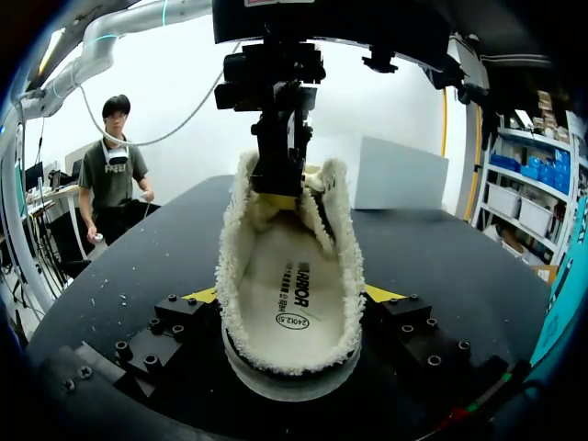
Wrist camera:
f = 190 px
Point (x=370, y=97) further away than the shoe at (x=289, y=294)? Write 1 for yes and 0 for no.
1
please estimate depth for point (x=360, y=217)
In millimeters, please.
325 mm
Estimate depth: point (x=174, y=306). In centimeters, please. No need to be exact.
7 cm
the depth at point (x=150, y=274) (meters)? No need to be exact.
0.14 m
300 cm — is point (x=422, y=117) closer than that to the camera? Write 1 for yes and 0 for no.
1
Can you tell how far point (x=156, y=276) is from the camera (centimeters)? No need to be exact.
14 cm
